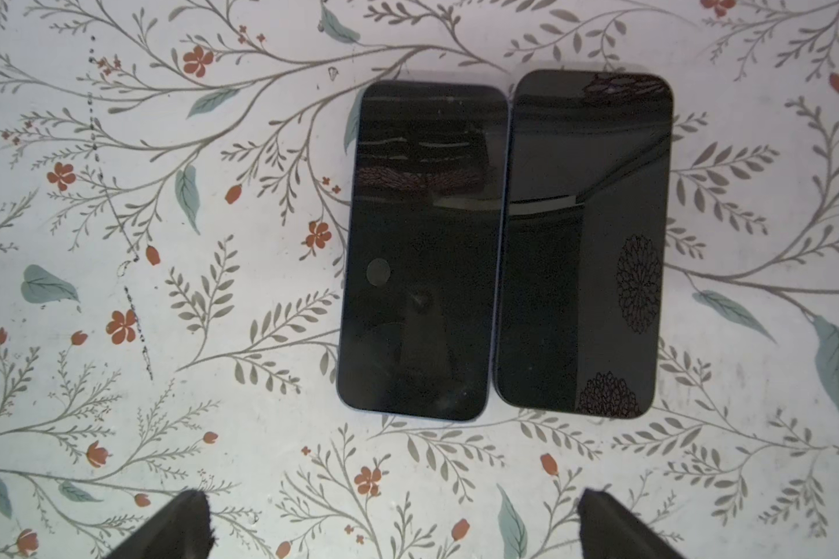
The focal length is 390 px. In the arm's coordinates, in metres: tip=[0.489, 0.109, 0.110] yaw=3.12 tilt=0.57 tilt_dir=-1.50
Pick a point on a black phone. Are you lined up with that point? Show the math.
Black phone: at (432, 131)
Going straight down, the gripper lands at: (408, 428)
Error right in the picture ≈ 0.010 m
Error up in the picture ≈ 0.132 m
Picture right, in the arm's axes = (cos(yaw), sin(yaw)) = (cos(3.12), sin(3.12)) = (-1.000, 0.022)
Picture up, in the arm's axes = (-sin(yaw), cos(yaw)) = (-0.022, -1.000)
Move = error right * picture right + error up * picture up = 0.010 * (-1.000, 0.022) + 0.132 * (-0.022, -1.000) = (-0.013, -0.132) m
Target = tip + move = (0.489, 0.109) + (-0.013, -0.132) = (0.476, -0.023) m
Length of the move = sqrt((-0.013)^2 + (-0.132)^2) = 0.133 m
Lined up (within 0.02 m)? 0.133 >= 0.02, so no
